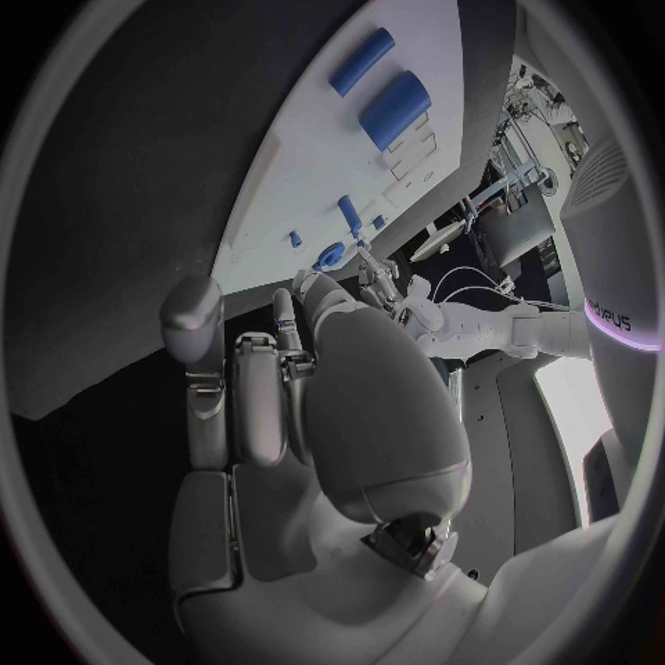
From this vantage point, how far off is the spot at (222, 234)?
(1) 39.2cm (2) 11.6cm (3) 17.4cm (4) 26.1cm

(3)

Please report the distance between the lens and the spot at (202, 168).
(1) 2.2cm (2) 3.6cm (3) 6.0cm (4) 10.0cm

(4)

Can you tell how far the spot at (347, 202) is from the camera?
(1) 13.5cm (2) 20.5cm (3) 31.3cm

(2)

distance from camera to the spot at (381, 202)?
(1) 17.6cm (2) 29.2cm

(2)

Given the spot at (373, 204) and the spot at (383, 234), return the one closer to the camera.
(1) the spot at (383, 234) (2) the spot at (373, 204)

(2)

